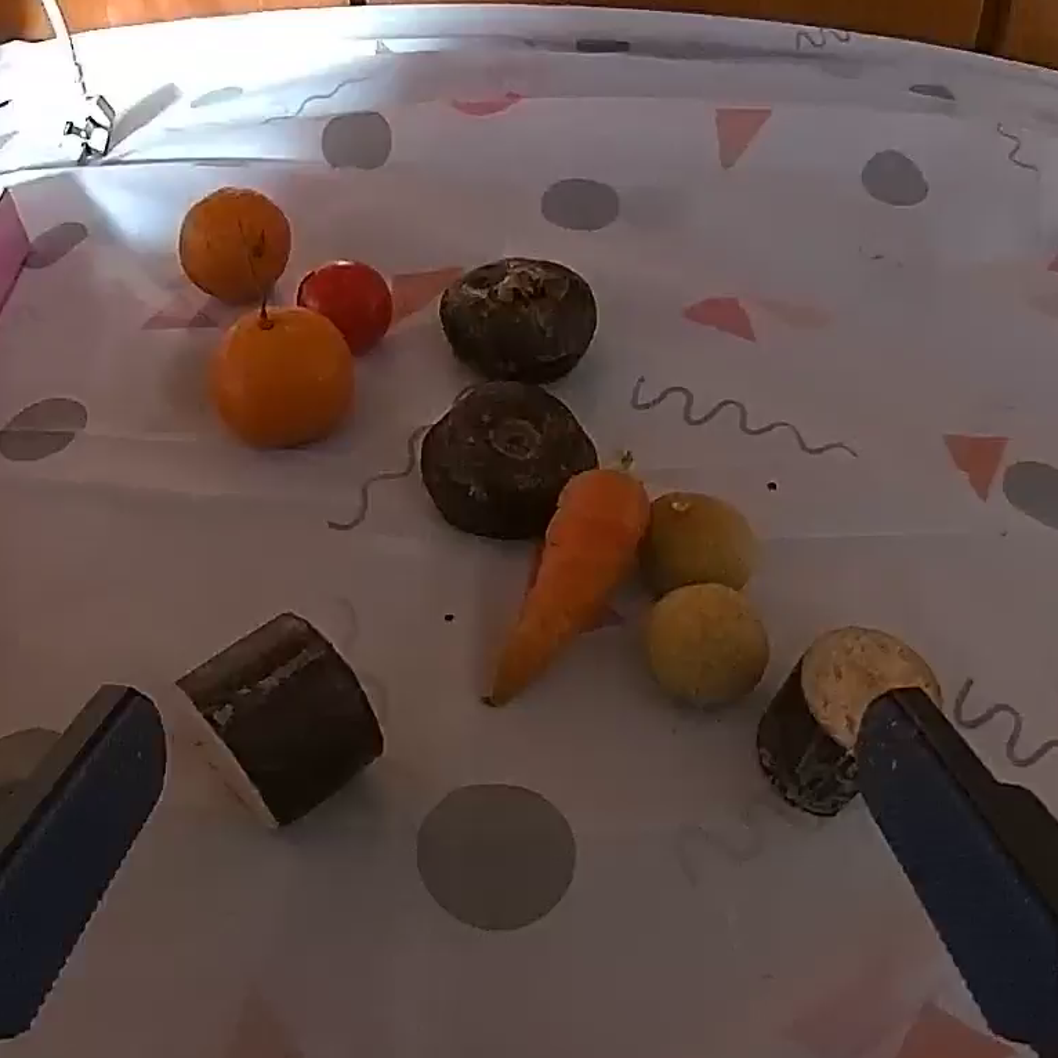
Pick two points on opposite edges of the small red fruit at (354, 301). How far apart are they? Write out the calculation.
Actual size ≈ 3.1 cm
Opposite edges: (314, 268), (388, 330)
Size in pixels = √((388 − 314)² + (330 − 268)²) = 97 px
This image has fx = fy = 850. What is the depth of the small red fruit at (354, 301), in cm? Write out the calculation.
Depth = focal length × actual size / size in pixels = 850 × 3.1 / 97 = 27.2 cm
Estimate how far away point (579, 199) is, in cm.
33.0
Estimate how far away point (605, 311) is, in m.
0.28
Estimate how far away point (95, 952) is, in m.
0.13
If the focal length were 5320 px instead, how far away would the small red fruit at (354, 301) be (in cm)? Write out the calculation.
Depth = focal length × actual size / size in pixels = 5320 × 3.1 / 97 = 170.0 cm
